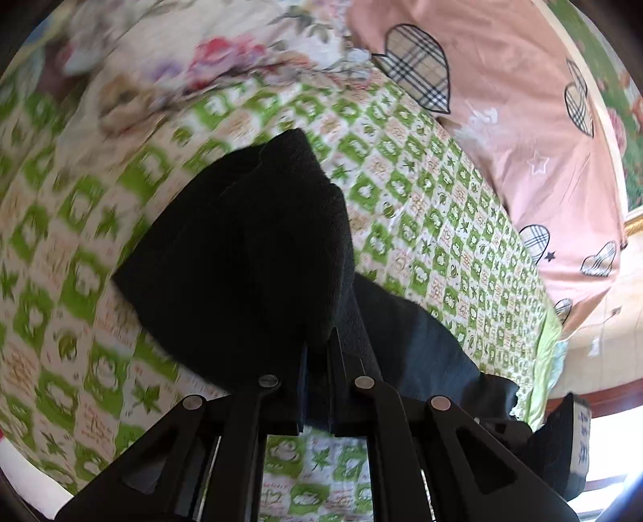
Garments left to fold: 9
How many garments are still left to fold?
9 garments

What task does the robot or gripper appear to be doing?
Handling a piece of fabric

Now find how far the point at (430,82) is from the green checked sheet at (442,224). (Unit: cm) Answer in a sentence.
I'd say 27.1 centimeters.

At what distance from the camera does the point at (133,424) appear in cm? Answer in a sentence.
It's roughly 11.7 centimeters from the lens.

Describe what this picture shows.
A black gripper is at a dark piece of cloth lying on green and white checked fabric, with pink heart-patterned and floral fabrics nearby.

